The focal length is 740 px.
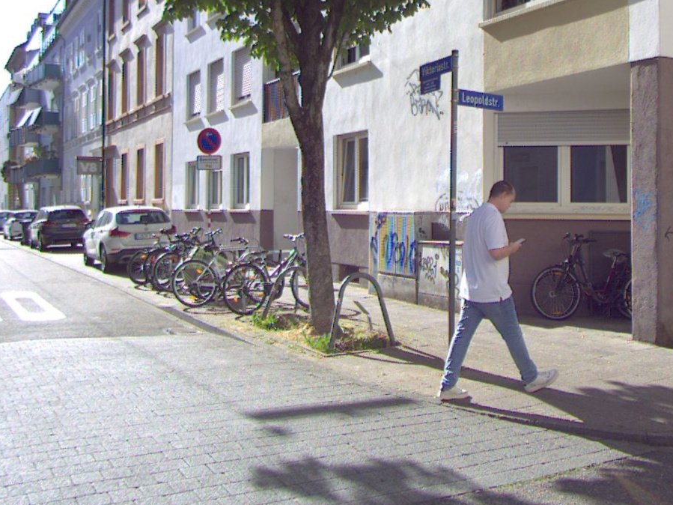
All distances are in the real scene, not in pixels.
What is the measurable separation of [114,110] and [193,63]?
1033cm

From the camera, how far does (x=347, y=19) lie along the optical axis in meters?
8.16

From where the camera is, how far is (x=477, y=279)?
5.96 metres

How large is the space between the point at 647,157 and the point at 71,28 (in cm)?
3903

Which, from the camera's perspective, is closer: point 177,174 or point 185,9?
point 185,9

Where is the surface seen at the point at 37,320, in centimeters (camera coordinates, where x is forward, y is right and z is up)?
(973, -386, -82)

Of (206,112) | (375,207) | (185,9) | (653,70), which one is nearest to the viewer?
(653,70)

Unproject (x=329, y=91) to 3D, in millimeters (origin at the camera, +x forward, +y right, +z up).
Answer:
(14378, -150, 3054)

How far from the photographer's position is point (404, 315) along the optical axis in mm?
10013

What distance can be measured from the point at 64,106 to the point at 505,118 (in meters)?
37.9

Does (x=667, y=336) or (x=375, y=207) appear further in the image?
(x=375, y=207)

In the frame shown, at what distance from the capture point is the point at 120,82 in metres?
30.6

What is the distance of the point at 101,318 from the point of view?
1006cm

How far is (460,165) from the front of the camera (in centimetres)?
1082

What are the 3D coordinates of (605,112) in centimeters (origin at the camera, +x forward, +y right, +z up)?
(1023, 381, 192)

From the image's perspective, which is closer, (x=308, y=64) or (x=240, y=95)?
(x=308, y=64)

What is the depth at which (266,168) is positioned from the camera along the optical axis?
17845mm

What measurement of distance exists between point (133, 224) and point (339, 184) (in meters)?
5.81

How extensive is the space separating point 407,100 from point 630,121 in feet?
14.8

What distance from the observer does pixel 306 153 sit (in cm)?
879

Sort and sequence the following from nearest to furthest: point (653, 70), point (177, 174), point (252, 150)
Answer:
point (653, 70) < point (252, 150) < point (177, 174)

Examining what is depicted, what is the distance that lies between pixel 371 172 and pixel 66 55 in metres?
34.4

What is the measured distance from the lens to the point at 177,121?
23.3m
